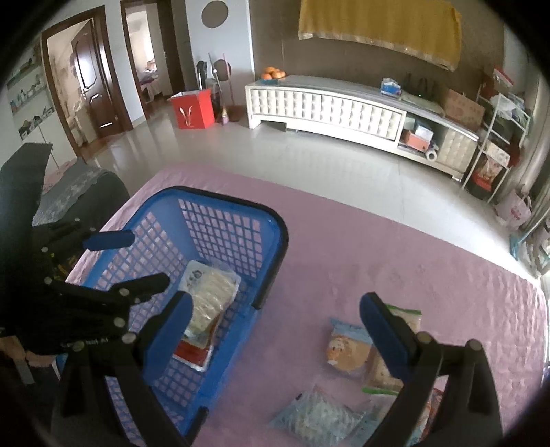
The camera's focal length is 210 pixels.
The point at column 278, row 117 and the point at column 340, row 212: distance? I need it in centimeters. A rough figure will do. 127 centimeters
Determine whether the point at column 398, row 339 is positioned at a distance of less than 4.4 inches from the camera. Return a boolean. true
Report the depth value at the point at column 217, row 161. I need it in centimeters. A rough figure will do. 125 centimeters
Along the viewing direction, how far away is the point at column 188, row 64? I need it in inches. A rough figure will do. 79 inches
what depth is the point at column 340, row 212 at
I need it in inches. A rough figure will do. 13 inches
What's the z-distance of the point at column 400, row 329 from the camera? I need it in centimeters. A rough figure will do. 7 centimeters
